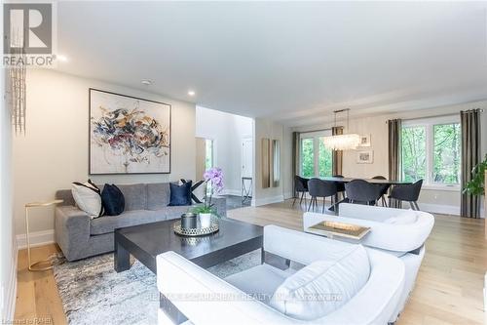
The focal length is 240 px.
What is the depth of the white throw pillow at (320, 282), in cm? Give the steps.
Edge pixels: (270, 305), (368, 256)
True span ≈ 35.4 cm
Span in pixels = √((368 - 270)² + (305 - 256)²) = 110 px
Depth = focal length × true span / span in pixels = 240 × 35.4 / 110 = 77.2 cm
